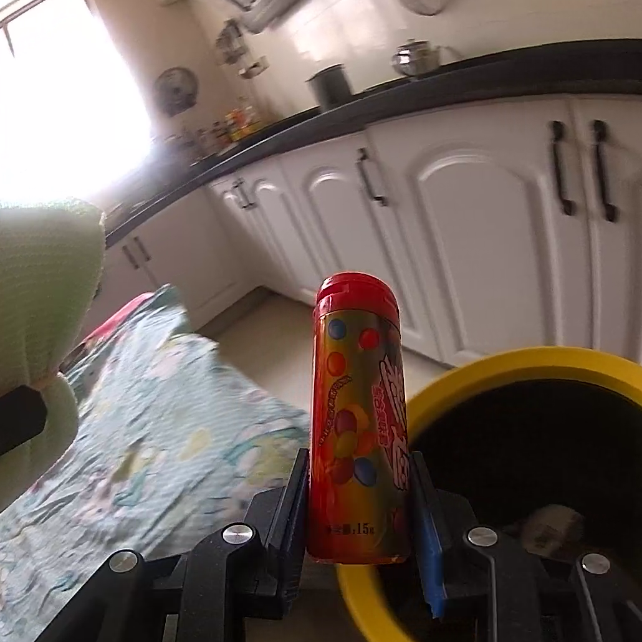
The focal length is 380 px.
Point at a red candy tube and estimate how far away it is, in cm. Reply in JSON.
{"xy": [357, 520], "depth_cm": 9.1}
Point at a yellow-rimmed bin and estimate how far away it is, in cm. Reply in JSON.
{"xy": [527, 431], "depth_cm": 32.9}
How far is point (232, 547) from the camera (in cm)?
7.1
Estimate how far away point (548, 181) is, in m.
0.41
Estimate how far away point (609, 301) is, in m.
0.45
